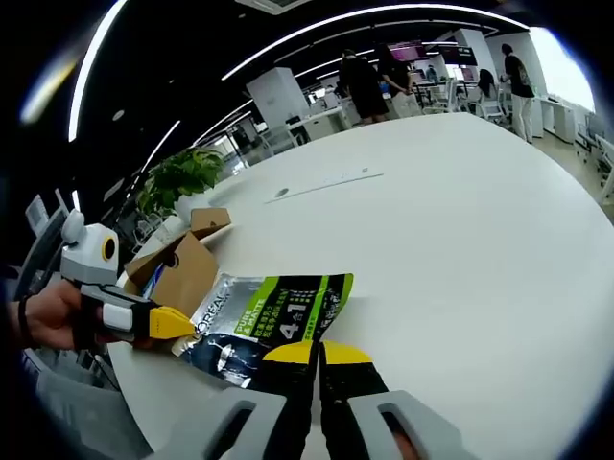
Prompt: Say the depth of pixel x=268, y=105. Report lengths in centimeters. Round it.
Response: 435 centimeters.

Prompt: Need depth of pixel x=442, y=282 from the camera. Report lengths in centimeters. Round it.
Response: 16 centimeters.

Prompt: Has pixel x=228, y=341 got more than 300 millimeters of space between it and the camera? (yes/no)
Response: No.

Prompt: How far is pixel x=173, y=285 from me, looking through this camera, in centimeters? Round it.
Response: 23 centimeters.

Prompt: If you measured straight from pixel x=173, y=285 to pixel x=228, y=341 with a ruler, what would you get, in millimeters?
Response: 148 millimeters.

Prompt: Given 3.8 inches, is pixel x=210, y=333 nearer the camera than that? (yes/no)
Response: No.

